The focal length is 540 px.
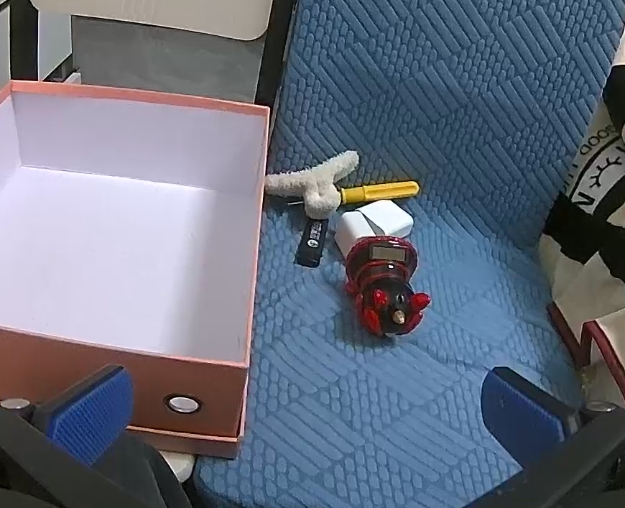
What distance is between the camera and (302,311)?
1.794 ft

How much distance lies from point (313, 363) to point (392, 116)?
29.9cm

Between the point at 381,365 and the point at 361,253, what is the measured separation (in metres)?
0.117

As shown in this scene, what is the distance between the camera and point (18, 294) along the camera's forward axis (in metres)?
0.488

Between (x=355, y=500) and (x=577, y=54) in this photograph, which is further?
(x=577, y=54)

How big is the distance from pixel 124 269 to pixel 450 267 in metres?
0.379

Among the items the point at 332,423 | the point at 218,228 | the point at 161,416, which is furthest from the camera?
the point at 218,228

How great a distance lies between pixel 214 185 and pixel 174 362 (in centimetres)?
37.0

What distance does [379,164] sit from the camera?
655 millimetres

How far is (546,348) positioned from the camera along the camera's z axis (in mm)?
568

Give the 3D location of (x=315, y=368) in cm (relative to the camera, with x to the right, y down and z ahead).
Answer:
(0.3, 10.8, 49.7)

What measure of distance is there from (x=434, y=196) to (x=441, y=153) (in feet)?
0.212

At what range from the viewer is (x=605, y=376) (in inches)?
19.25

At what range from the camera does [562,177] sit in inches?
25.13

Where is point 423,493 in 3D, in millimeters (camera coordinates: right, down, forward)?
(96, 206, 425)

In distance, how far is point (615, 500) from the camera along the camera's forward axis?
6.0 centimetres

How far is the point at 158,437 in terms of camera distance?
383 mm

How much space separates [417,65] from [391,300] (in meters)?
0.259

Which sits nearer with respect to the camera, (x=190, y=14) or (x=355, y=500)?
(x=355, y=500)

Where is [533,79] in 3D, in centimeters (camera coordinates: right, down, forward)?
(25.2, -19.9, 55.4)

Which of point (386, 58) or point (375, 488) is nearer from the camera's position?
point (375, 488)

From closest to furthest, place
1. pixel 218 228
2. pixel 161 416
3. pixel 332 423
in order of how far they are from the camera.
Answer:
pixel 161 416
pixel 332 423
pixel 218 228

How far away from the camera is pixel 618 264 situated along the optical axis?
52.4cm
